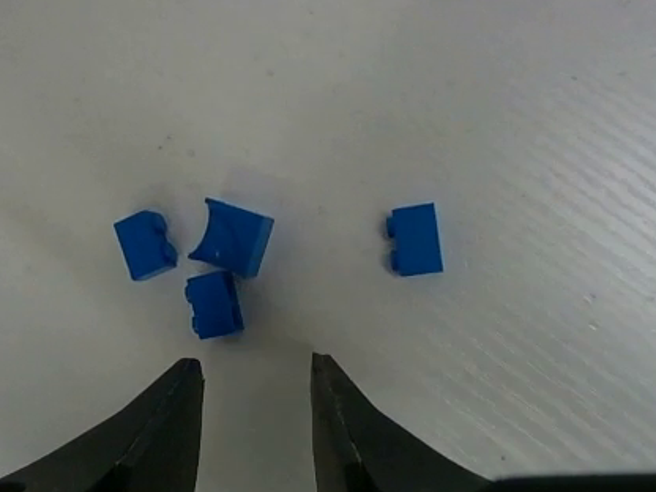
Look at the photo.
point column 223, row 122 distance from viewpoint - 6.3 inches.
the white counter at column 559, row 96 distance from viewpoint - 5.7 inches.
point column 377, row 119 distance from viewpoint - 6.0 inches.
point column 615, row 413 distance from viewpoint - 5.6 inches.
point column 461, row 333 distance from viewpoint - 5.8 inches.
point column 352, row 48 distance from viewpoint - 6.1 inches.
